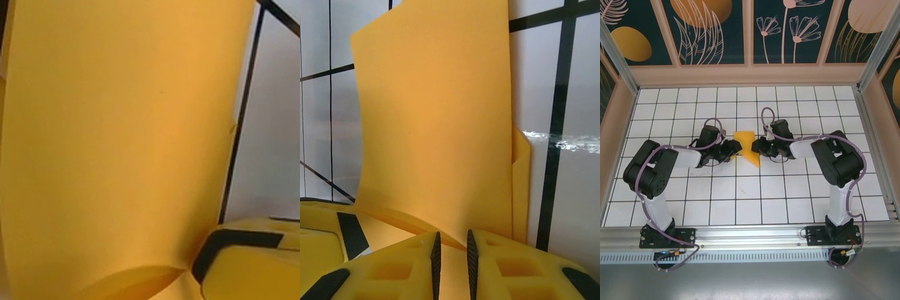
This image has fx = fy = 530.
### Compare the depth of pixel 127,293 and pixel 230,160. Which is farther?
Pixel 230,160.

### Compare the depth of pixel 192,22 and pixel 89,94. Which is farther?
Pixel 192,22.

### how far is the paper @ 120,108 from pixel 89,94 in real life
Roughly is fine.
0.01 m.

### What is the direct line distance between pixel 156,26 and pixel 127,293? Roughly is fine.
0.06 m.

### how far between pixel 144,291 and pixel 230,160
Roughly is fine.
0.06 m.

